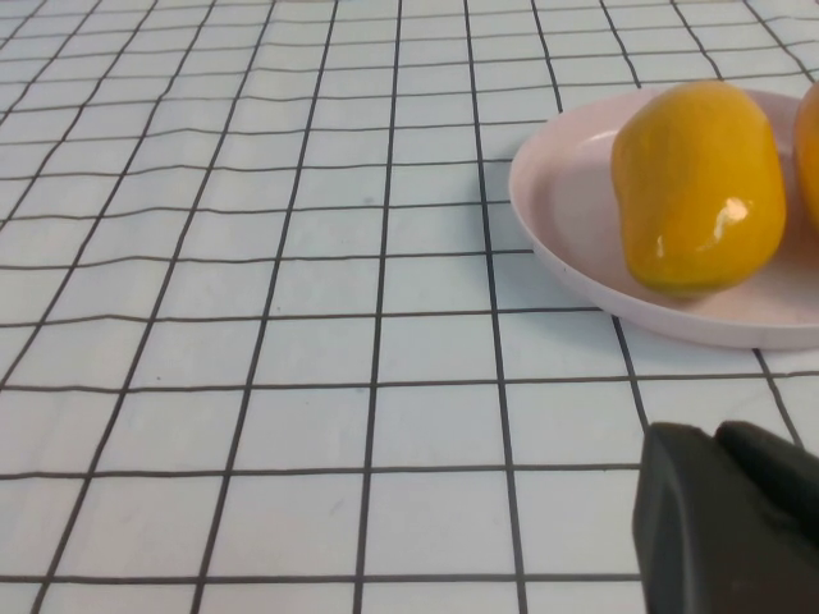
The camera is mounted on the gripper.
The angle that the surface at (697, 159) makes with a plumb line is 70 deg.
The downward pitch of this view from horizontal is 41 deg.
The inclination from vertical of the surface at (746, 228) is 39 deg.
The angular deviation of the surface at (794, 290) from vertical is 90 deg.
